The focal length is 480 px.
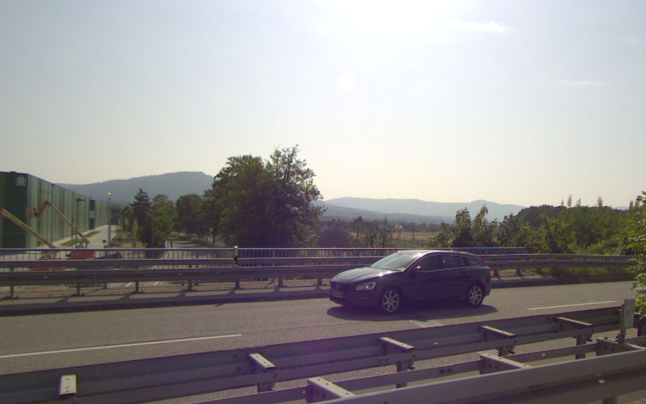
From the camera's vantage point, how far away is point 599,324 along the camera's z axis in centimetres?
556

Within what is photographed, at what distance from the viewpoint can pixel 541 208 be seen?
27.6 metres

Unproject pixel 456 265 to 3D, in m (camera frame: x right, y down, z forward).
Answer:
(3.50, 1.59, 12.30)

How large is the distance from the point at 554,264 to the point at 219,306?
15217 millimetres

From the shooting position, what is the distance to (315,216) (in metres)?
51.2

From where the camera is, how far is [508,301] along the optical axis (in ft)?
41.8

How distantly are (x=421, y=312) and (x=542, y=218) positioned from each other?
19957 millimetres

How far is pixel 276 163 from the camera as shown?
51.8 metres

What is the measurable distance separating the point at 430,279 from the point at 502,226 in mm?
17723

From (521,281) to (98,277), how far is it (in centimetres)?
1123

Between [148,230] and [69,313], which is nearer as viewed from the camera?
[69,313]

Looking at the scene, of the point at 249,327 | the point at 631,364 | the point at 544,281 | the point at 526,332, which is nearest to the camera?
the point at 631,364

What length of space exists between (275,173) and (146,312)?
128 feet

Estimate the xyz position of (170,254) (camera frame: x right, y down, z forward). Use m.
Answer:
(-4.31, 1.44, 13.66)

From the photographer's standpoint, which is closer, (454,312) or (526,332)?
(526,332)

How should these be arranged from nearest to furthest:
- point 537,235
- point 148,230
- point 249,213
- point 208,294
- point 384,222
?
1. point 208,294
2. point 384,222
3. point 537,235
4. point 249,213
5. point 148,230

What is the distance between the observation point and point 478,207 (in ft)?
93.9

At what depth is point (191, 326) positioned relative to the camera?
897 centimetres

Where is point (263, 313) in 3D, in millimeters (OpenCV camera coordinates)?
(-1297, 2331, 10367)

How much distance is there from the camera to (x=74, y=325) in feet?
29.7

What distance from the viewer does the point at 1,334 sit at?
8.08m

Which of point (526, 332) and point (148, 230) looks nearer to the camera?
point (526, 332)

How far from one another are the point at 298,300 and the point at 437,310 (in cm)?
363
